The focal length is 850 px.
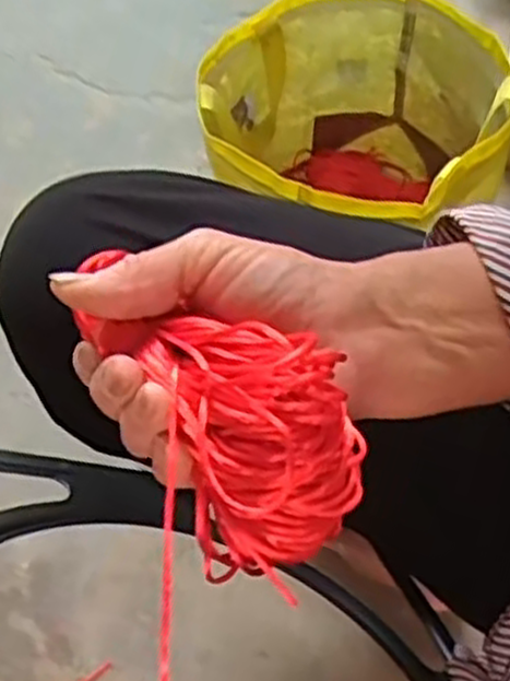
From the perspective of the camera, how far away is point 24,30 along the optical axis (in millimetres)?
1060

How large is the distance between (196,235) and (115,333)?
50 millimetres

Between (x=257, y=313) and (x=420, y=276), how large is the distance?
0.069 meters

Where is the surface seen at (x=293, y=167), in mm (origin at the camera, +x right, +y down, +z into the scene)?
(41, -184, 913)

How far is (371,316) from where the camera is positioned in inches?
13.08

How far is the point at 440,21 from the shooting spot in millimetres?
707

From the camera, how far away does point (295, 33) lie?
2.440ft

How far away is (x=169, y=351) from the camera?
32.8 centimetres

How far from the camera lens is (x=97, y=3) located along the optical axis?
0.984 metres

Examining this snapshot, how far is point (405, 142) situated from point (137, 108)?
1.075 feet

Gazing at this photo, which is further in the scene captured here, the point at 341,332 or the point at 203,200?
the point at 203,200

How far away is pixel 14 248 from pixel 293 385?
24.3cm

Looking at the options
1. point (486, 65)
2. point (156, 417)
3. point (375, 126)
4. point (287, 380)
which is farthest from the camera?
point (375, 126)

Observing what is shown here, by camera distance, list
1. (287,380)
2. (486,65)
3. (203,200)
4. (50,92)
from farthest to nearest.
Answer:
(50,92) > (486,65) > (203,200) > (287,380)

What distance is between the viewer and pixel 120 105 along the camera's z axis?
1.006 m

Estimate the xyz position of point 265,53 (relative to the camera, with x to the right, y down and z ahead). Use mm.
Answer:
(10, -243, 730)

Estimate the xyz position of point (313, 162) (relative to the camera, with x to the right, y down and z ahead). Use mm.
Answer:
(61, -183, 882)

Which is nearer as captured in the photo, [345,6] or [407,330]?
[407,330]

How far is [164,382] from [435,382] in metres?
0.107

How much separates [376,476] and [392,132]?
1.603 feet

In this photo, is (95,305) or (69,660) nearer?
(95,305)

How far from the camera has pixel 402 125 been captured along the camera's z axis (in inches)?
33.61

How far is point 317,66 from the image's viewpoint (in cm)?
78.7
